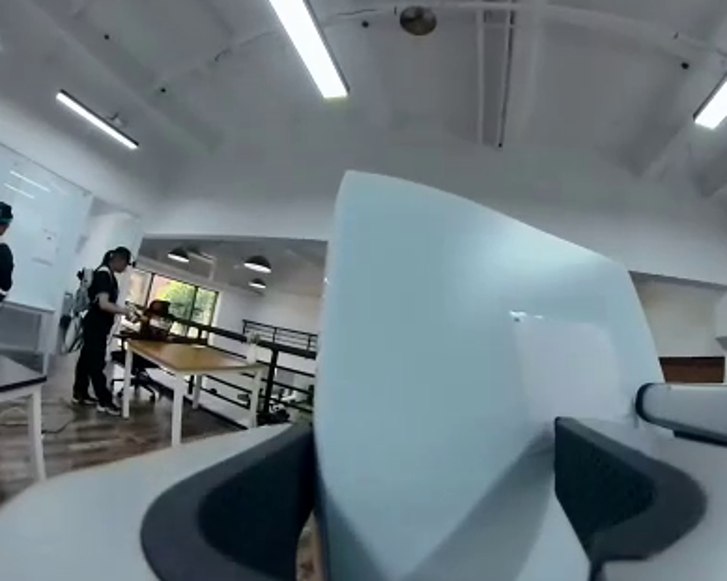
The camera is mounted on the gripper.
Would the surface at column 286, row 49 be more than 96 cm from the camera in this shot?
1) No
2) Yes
2
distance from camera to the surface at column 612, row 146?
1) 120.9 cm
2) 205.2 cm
2
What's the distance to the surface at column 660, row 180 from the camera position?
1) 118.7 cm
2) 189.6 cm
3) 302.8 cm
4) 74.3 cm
2
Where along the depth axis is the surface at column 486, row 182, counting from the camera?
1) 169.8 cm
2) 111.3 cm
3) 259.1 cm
3
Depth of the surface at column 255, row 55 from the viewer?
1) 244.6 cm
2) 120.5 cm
1
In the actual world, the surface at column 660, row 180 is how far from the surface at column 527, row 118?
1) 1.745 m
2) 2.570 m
1
